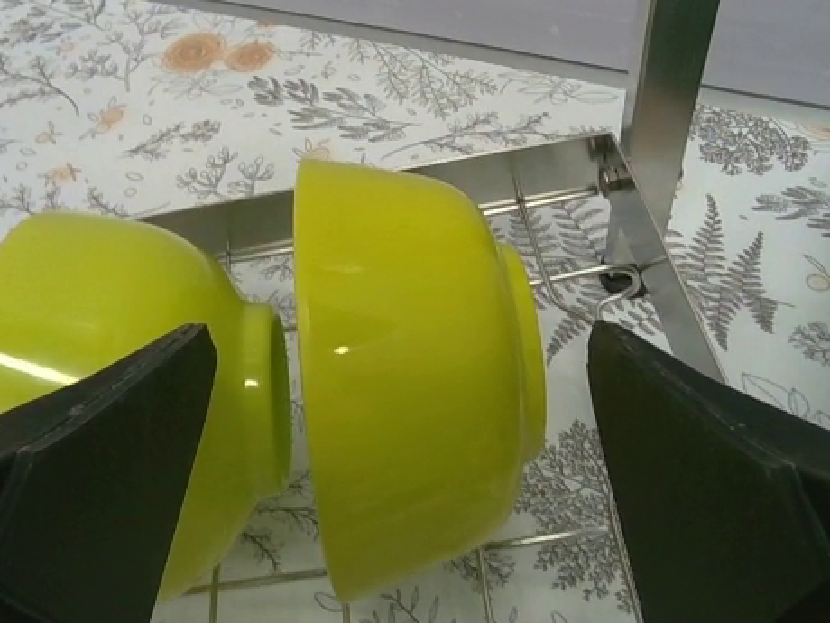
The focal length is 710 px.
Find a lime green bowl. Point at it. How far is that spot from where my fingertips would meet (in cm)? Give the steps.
Where the fingertips would meet: at (398, 341), depth ≈ 14.9 cm
Lime green bowl: at (423, 363), depth ≈ 14.1 cm
Ahead = object depth − fingertip depth = 14.1 − 14.9 = -0.8 cm
Right of the fingertips ≈ 0.5 cm
Down from the fingertips ≈ 0.3 cm
Total distance = √(ahead² + right² + down²) = √((-0.8)² + 0.5² + 0.3²) = 1.0 cm
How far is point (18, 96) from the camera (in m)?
0.443
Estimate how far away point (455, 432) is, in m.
0.145
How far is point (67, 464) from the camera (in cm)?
8.8
